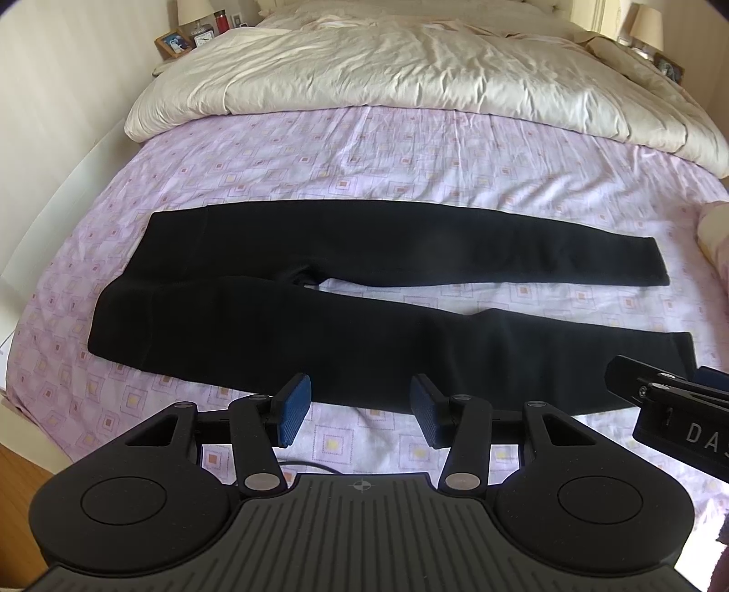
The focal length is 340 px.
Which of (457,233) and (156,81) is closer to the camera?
(457,233)

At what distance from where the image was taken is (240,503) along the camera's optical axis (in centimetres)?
5.4

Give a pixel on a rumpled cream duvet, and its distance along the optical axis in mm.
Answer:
(410, 78), 588 mm

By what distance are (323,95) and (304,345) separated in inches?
21.91

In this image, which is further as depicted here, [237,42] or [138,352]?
[237,42]

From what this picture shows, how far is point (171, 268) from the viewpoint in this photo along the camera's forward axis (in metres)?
0.438

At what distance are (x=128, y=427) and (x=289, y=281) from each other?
0.937ft

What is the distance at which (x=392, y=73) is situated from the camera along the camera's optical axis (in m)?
0.599

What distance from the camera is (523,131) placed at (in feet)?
1.959

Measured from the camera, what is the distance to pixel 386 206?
0.472m

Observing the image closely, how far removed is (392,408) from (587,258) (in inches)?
13.79

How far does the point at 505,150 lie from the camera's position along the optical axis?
0.553 metres

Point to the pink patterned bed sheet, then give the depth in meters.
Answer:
(365, 150), 0.559 meters

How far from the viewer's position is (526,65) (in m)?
0.636

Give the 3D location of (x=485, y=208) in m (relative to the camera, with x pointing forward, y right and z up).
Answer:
(0.472, 0.185, 0.143)

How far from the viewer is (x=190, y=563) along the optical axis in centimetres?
3.7

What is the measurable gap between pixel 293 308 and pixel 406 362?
13.8 centimetres

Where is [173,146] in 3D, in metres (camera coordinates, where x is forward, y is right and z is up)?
(0.666, -0.457, 0.382)

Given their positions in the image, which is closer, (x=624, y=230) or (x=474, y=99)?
(x=624, y=230)
